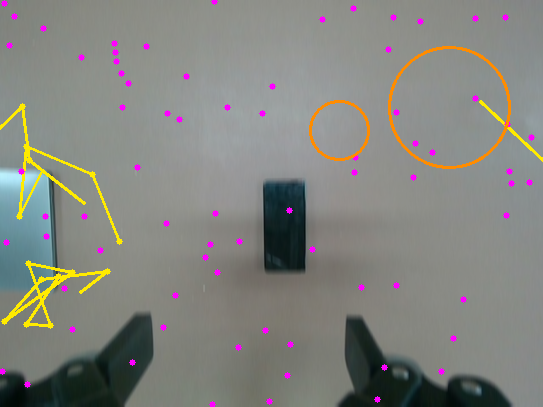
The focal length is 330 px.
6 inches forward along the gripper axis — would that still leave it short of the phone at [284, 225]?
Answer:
Yes.
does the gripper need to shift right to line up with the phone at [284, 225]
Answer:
Yes.
